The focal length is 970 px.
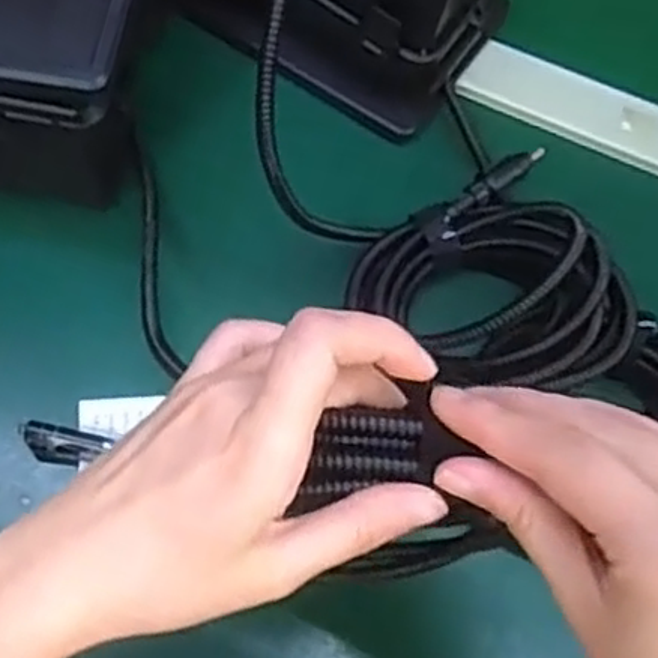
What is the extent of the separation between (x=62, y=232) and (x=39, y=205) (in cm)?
1.9

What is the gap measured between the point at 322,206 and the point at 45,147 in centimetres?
17.5

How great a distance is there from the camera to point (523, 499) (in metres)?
0.296

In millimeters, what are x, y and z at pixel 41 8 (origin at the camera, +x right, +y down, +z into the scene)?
(-130, -144, 432)

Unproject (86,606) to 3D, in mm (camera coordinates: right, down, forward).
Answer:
(-74, 85, 288)

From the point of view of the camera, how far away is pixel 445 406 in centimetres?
30.8

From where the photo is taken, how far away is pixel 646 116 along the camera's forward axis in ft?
1.944

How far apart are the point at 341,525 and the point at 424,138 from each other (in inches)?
13.28

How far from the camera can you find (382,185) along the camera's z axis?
23.63 inches

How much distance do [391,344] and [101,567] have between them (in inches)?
4.32

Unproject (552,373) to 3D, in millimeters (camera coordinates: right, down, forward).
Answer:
(100, 21, 456)

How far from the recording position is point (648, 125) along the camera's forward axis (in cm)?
59.3

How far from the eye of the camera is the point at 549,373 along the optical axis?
455mm

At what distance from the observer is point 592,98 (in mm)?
597

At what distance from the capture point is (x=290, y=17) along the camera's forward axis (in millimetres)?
580

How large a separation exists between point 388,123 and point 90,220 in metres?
0.177

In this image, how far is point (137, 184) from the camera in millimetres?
536

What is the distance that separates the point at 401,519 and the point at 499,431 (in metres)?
0.041
